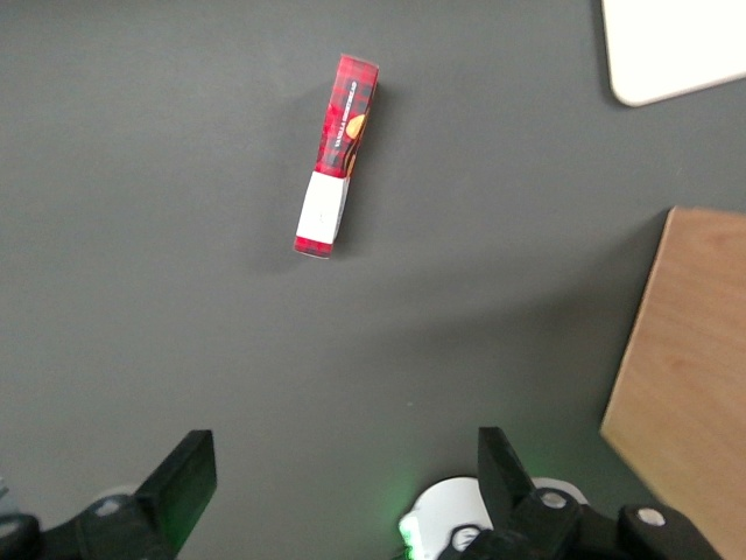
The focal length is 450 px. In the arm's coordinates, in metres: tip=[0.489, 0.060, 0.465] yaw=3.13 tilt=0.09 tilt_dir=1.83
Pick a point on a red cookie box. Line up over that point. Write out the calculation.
Red cookie box: at (336, 155)
Spot straight below the gripper: (356, 240)
Offset right in the picture ≈ -0.018 m
Offset up in the picture ≈ 0.106 m
Picture right, in the arm's axes = (cos(yaw), sin(yaw)) = (cos(3.13), sin(3.13)) = (-1.000, 0.012)
Picture up, in the arm's axes = (-sin(yaw), cos(yaw)) = (-0.012, -1.000)
Move = offset right * picture right + offset up * picture up = -0.018 * (-1.000, 0.012) + 0.106 * (-0.012, -1.000) = (0.017, -0.106) m
Goal = tip + move = (0.489, 0.060) + (0.017, -0.106) = (0.506, -0.046) m
Length of the move = sqrt(0.017^2 + (-0.106)^2) = 0.107 m
Lined up already (within 0.02 m)? 0.107 >= 0.02, so no
